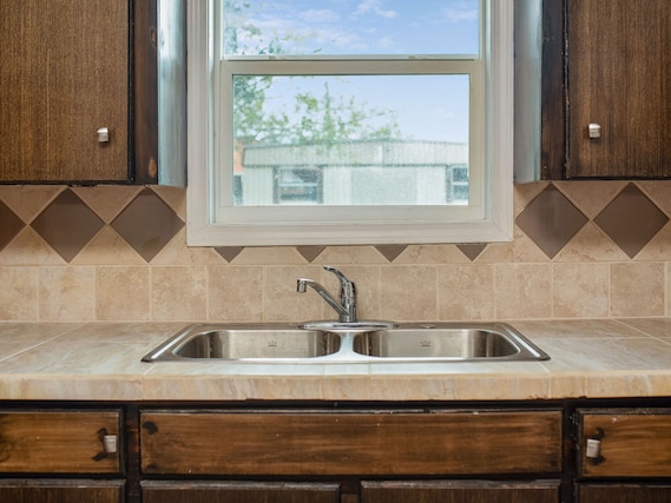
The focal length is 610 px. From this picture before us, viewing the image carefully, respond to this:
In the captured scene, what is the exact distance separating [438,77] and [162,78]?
2.69ft

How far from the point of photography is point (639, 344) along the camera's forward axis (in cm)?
142

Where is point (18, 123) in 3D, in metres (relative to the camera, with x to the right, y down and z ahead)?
(-0.76, -0.31, 1.45)

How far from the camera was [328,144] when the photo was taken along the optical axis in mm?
1853

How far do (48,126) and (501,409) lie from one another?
1.20 m

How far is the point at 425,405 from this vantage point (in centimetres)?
119

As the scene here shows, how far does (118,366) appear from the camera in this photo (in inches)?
48.6

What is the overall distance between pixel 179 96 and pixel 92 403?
899 millimetres

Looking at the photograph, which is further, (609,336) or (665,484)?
(609,336)

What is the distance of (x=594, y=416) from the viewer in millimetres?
1177

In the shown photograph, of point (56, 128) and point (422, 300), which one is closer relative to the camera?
point (56, 128)

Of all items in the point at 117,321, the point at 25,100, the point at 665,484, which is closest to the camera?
the point at 665,484

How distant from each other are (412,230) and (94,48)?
960 millimetres

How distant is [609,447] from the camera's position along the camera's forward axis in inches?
46.2

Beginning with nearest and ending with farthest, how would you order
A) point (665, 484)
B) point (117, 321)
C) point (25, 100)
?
point (665, 484) → point (25, 100) → point (117, 321)

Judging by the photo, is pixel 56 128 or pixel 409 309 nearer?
pixel 56 128

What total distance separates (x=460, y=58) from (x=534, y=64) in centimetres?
33

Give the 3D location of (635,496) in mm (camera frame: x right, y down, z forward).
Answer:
(575, 471, 1176)

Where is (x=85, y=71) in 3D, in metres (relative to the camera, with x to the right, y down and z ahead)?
(-0.60, -0.43, 1.45)

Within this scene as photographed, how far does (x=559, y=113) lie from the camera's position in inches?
58.5

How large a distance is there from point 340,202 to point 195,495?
969 mm

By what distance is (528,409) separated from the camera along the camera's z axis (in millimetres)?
1183

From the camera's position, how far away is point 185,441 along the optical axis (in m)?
1.18
